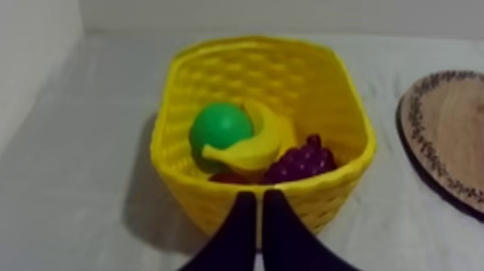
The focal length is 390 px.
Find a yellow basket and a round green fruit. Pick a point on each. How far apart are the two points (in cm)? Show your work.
Yellow basket: pixel (215, 73), depth ≈ 46.1 cm
Round green fruit: pixel (219, 128), depth ≈ 39.9 cm
Gap across the image ≈ 6.2 cm
Depth gap = 46.1 - 39.9 = 6.2 cm
Distance = √(gap across the image² + depth gap²) = √(6.2² + 6.2²) = 8.8 cm
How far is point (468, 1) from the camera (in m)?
0.647
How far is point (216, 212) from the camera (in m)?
0.290
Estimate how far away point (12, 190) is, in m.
0.395
